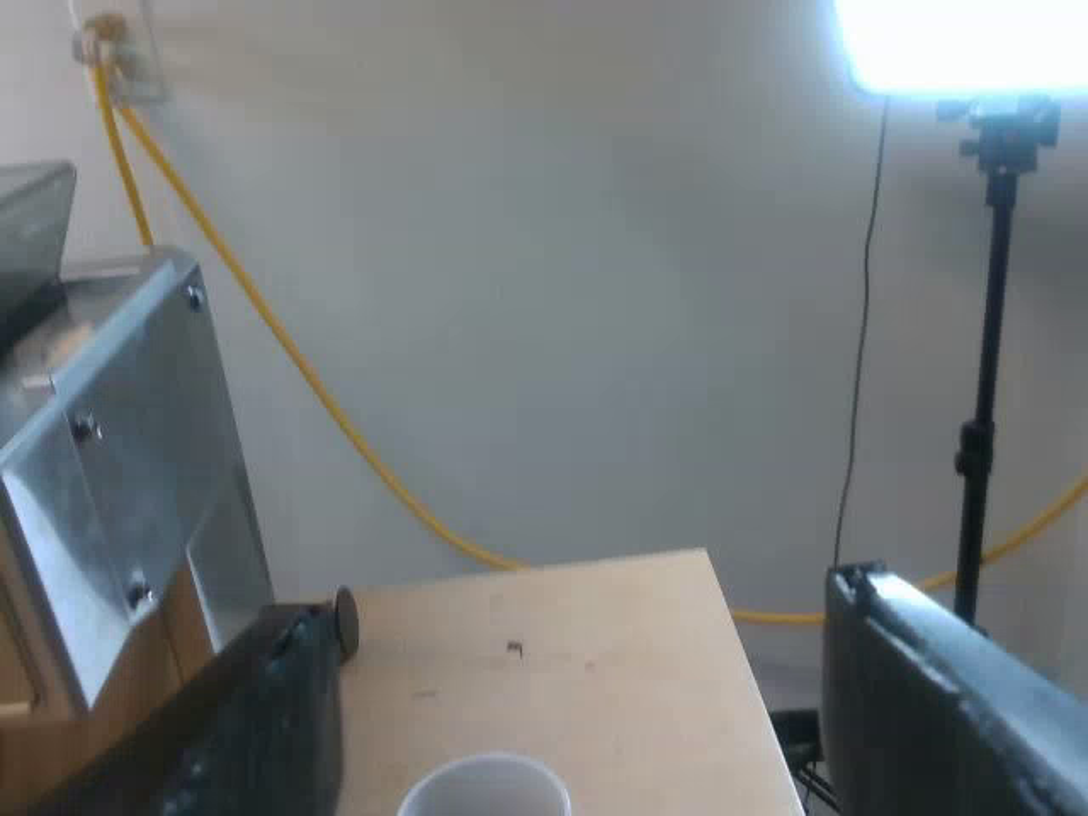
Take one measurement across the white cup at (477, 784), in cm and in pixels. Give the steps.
Real size ≈ 6.9 cm
Edge pixels: (417, 784), (563, 784)
Size in the image = 563 - 417 = 146 px
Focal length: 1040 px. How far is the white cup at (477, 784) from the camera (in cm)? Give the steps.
Distance = focal length * real size / size in the image = 1040 * 6.9 / 146 = 49.2 cm
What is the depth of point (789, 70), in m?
1.175
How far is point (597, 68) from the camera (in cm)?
116.4
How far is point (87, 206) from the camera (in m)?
1.171
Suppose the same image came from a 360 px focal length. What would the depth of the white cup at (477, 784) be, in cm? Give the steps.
Distance = focal length * real size / size in the image = 360 * 6.9 / 146 = 17.0 cm
